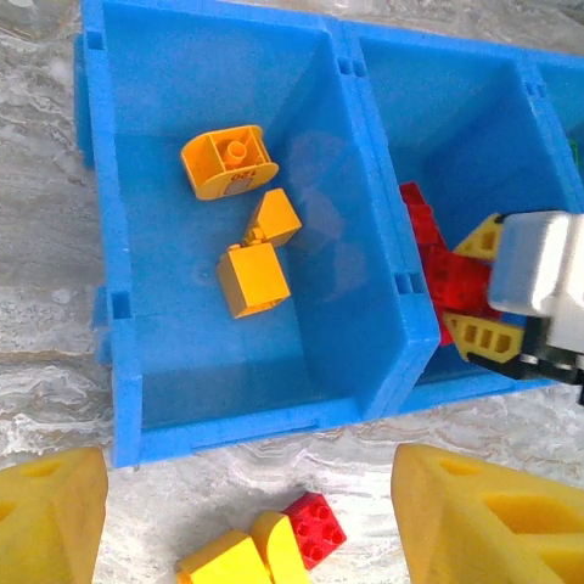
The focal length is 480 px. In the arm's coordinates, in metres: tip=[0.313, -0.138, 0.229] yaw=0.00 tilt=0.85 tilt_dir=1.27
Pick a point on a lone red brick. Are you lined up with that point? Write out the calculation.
Lone red brick: at (319, 529)
Where the gripper would land, going straight down: (131, 469)
Gap right in the image: about 0.114 m
Gap up in the image: about -0.034 m
Image right, in the arm's axes = (cos(yaw), sin(yaw)) = (cos(0.00), sin(0.00)) = (1.000, 0.000)
Image up, in the arm's axes = (-sin(yaw), cos(yaw)) = (0.000, 1.000)
Move = gap right * image right + gap up * image up = 0.114 * (1.000, 0.000) + (-0.034) * (0.000, 1.000) = (0.114, -0.034) m
Goal = tip + move = (0.313, -0.138) + (0.114, -0.034) = (0.427, -0.172) m
Distance to move = sqrt(0.114^2 + (-0.034)^2) = 0.119 m
Lined up (within 0.02 m)? 0.119 >= 0.02, so no
